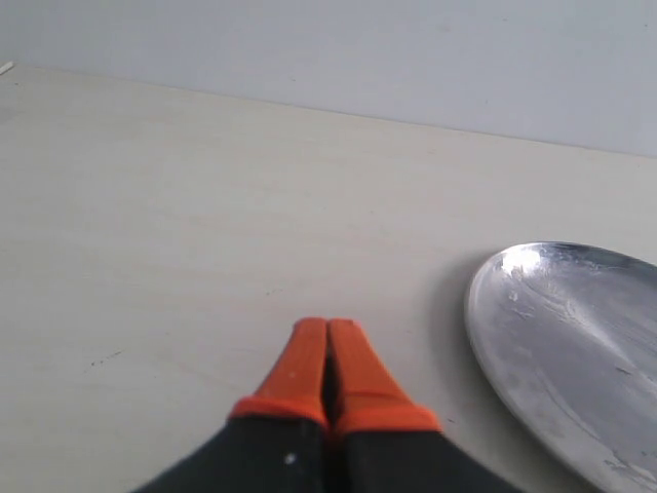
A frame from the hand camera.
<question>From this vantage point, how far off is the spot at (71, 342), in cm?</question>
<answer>30.3 cm</answer>
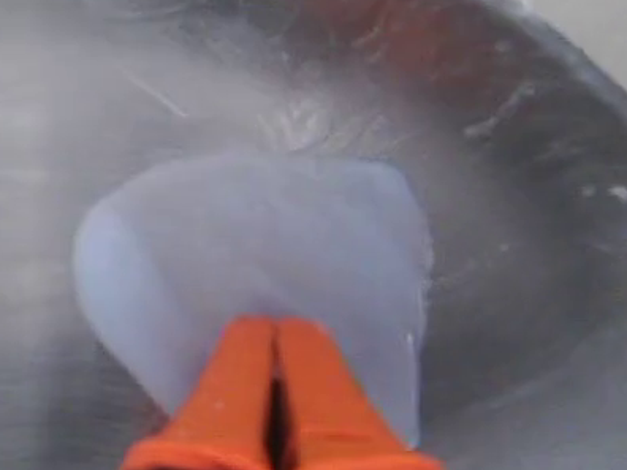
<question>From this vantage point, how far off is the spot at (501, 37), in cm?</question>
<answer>11.4 cm</answer>
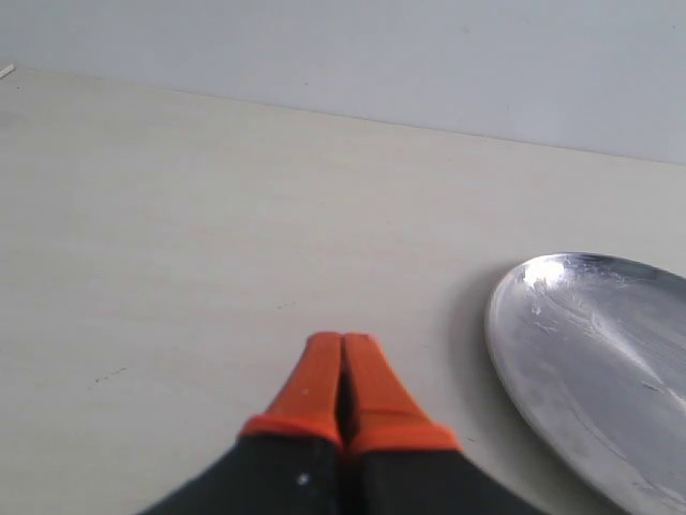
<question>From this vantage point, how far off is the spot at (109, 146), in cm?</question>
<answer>50.5 cm</answer>
